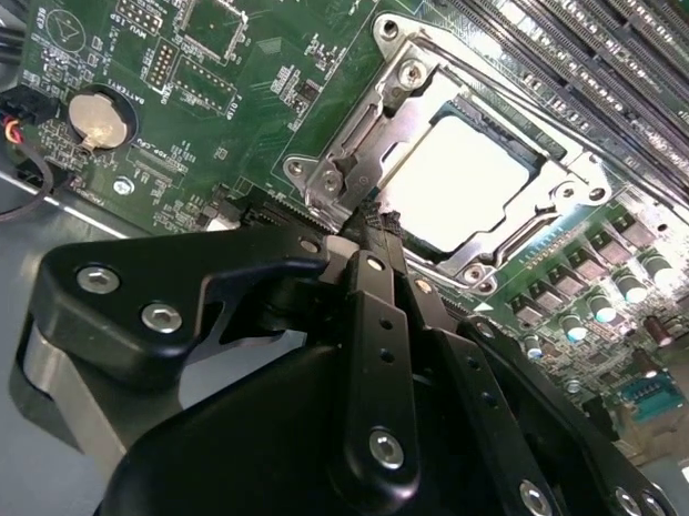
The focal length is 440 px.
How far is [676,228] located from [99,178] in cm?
22.2

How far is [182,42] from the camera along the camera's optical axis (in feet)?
0.453

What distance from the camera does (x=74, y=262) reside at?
0.233 feet

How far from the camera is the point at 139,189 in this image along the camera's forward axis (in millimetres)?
172

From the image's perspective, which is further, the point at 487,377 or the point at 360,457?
the point at 487,377

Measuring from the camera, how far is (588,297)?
0.188 metres

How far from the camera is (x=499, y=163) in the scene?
0.480 feet

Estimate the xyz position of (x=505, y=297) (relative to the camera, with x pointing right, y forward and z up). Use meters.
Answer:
(0.070, 0.192, -0.017)

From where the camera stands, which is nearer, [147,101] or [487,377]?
[487,377]

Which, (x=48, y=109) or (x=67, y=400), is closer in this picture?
(x=67, y=400)

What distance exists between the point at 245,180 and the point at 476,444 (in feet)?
0.413

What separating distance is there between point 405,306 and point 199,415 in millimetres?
65

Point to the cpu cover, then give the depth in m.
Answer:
(361,138), 0.147 m

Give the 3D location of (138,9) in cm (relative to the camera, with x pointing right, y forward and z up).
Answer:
(-6.3, 13.3, 7.6)

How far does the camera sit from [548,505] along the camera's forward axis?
66mm

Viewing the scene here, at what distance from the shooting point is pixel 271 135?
155mm

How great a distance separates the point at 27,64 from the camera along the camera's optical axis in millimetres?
146
